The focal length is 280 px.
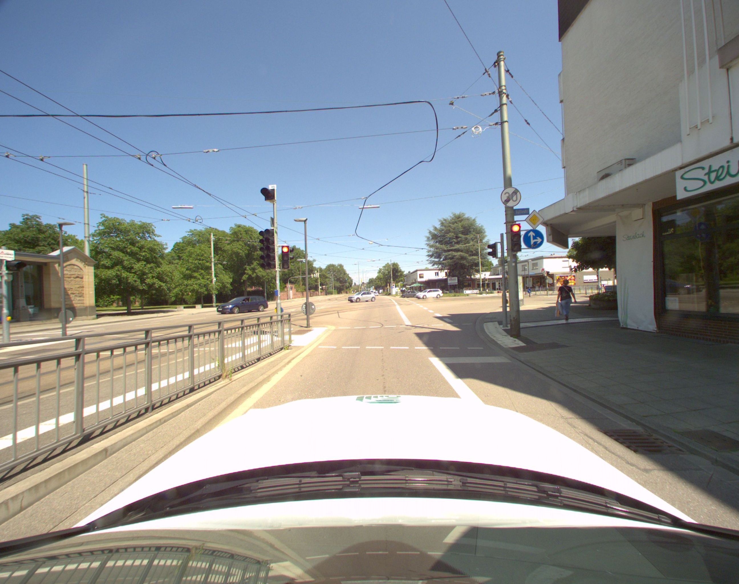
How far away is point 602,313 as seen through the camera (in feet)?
39.0

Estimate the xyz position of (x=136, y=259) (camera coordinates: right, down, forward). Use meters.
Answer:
(-23.80, -3.07, 27.58)

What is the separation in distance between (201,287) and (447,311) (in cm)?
3305

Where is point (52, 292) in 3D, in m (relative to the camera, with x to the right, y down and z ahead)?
(-21.92, 0.16, 18.83)

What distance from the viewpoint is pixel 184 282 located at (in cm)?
3661

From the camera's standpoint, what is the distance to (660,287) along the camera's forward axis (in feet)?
22.9

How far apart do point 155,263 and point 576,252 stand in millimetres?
35800

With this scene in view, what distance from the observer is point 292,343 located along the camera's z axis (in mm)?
8182

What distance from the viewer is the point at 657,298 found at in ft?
22.9

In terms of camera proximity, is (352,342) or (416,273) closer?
(352,342)

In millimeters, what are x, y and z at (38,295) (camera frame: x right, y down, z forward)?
(-25524, 410, 21000)

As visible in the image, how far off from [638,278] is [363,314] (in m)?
13.4

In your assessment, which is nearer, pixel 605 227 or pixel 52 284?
pixel 605 227

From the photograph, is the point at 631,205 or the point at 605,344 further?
the point at 631,205

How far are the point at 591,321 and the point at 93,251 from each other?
36428mm

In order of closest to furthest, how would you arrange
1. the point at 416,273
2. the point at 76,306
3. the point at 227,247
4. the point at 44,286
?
the point at 44,286 → the point at 76,306 → the point at 227,247 → the point at 416,273

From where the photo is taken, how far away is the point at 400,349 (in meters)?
7.27

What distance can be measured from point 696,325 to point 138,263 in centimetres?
3573

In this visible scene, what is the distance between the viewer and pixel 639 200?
6.84 m

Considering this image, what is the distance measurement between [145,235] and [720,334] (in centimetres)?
3788

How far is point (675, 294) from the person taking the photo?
6837 millimetres

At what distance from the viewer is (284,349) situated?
24.1 feet

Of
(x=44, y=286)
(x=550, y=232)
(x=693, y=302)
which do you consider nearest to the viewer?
(x=693, y=302)
